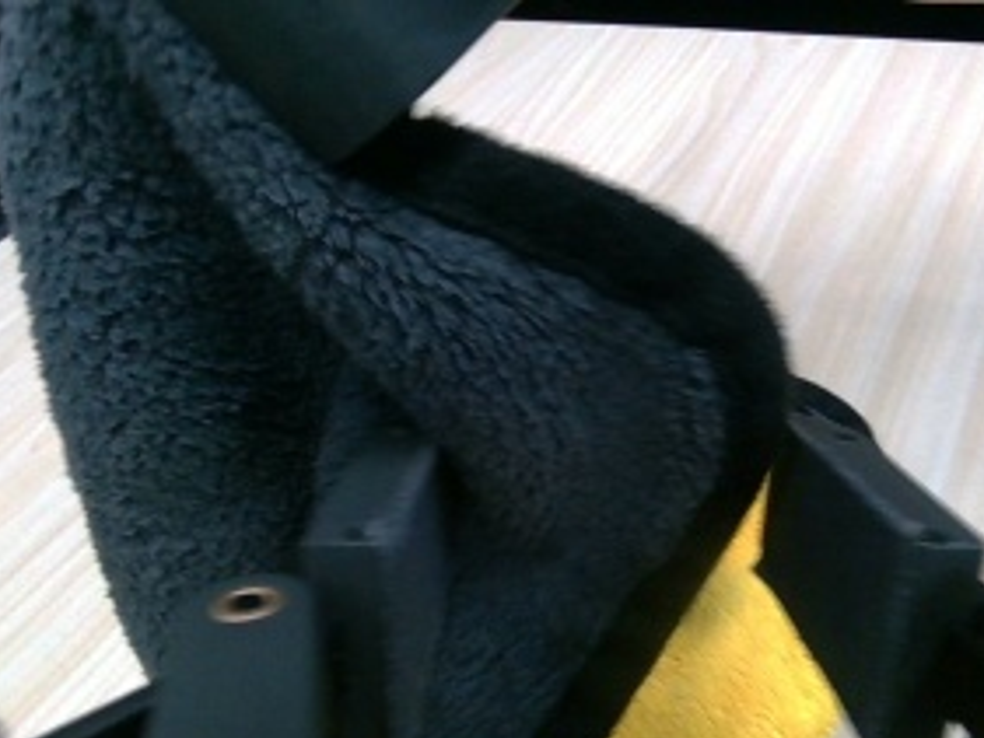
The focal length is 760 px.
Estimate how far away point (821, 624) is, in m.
0.086
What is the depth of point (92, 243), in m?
0.091
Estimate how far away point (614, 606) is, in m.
0.111
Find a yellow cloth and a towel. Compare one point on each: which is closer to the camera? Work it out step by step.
Yellow cloth: at (726, 725), depth ≈ 16.1 cm
Towel: at (190, 218), depth ≈ 9.1 cm
Comparison: 9.1 < 16.1
Closer: towel
